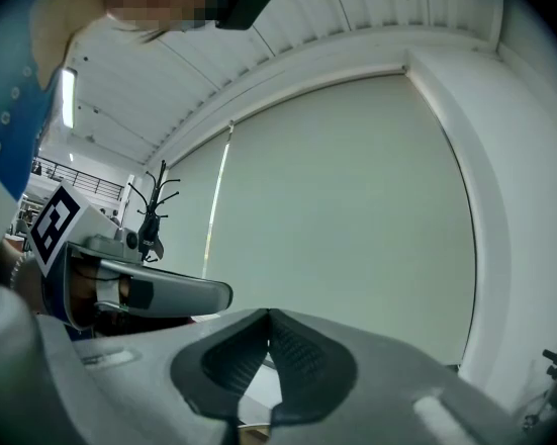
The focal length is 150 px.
What's the distance from my viewpoint to the spot at (274, 132)? Answer in feet.
4.0
I want the one farther from the camera, the spot at (267, 149) or the spot at (166, 148).
spot at (166, 148)
Could you work out the distance between the spot at (166, 148) and the spot at (170, 205)? Answer in feet.
3.5
Check whether the spot at (170, 205) lies at a greater depth than the spot at (215, 126). Reply YES or NO.
YES
When you look at this picture and think about how far things are from the camera, which would you say is nearer, the spot at (328, 125) or the spot at (353, 215)?
spot at (353, 215)
Distance from the spot at (353, 215) to the spot at (274, 132)? Answer in feet.
3.1
